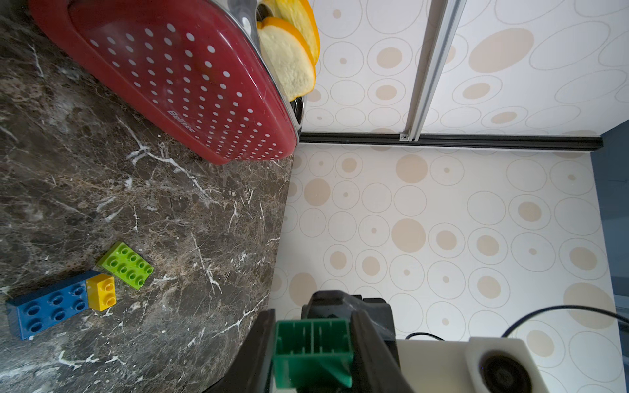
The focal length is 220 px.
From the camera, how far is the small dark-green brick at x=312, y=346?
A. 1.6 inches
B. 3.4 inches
B
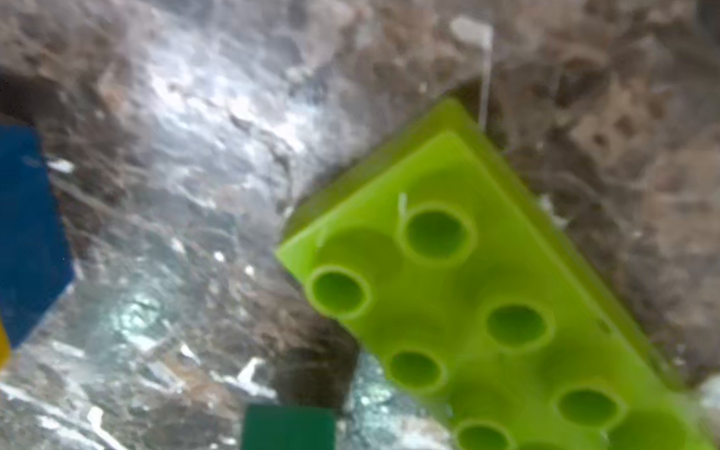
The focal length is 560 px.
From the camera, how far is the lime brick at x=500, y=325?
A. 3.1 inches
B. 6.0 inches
A
